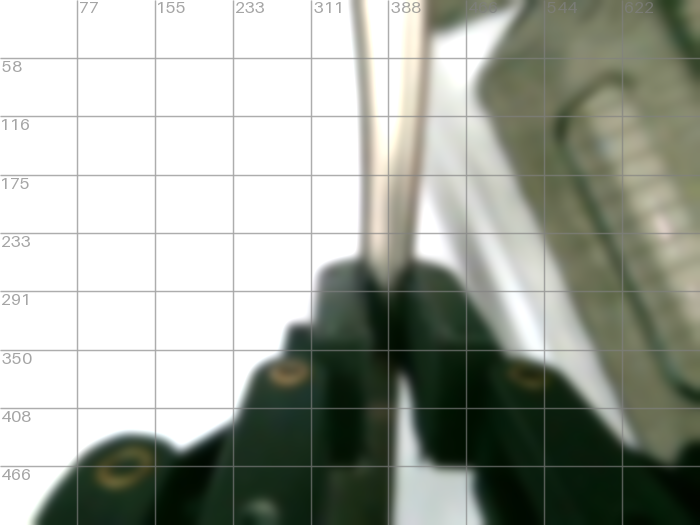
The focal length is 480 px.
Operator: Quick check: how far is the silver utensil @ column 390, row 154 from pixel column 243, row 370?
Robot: 90 mm
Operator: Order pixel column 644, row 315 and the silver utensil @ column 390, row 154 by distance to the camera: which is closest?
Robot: the silver utensil @ column 390, row 154
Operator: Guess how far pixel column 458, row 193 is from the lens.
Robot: 158 mm
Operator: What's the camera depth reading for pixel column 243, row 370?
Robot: 144 mm
